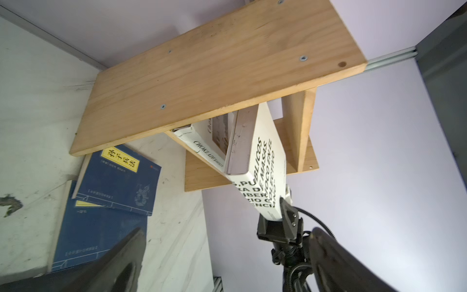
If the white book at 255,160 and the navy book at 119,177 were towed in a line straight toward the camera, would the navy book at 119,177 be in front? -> No
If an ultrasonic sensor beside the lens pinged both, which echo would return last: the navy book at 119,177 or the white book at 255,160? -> The navy book
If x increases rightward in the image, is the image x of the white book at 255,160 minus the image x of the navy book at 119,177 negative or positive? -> Positive
